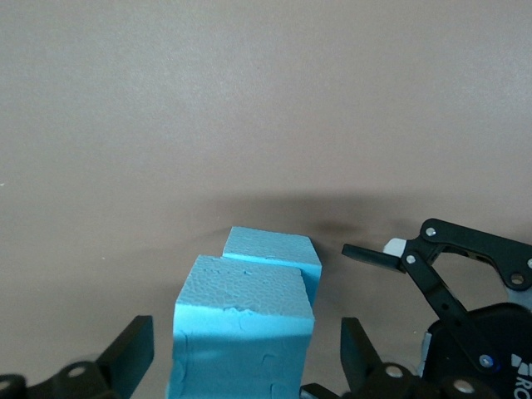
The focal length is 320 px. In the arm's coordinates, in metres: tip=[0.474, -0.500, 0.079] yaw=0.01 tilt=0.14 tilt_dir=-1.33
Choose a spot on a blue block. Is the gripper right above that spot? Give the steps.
Blue block: pixel (248, 244)
Going straight down, the gripper lands at: (248, 324)
Offset right in the picture ≈ -0.001 m
Offset up in the picture ≈ 0.027 m
Picture right, in the arm's axes = (cos(yaw), sin(yaw)) = (cos(0.01), sin(0.01)) = (1.000, 0.010)
Picture up, in the arm's axes = (-sin(yaw), cos(yaw)) = (-0.010, 1.000)
Move = offset right × picture right + offset up × picture up = -0.001 × (1.000, 0.010) + 0.027 × (-0.010, 1.000) = (-0.001, 0.027) m
New position = tip + move = (0.474, -0.500) + (-0.001, 0.027) = (0.473, -0.473) m
Length of the move = √((-0.001)² + 0.027²) = 0.027 m
Lined up (within 0.02 m)? 0.027 ≥ 0.02, so no
